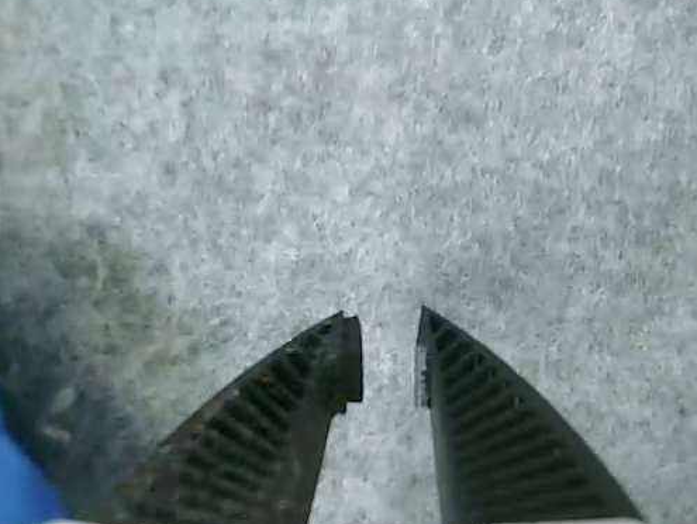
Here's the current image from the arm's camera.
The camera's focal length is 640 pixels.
(1) Tell me if pixel (44, 131) is nearer to the camera than 70 mm. Answer yes or no.
Solution: no
(2) Tell me if pixel (16, 144) is nearer to the camera than 300 mm. Answer yes or no.
Solution: yes
(3) Tell me if pixel (62, 448) is nearer to the camera than 70 mm. Answer yes or no.
Solution: no
(4) Tell me if pixel (669, 507) is nearer to the camera than 97 mm. Answer yes or no.
Solution: no
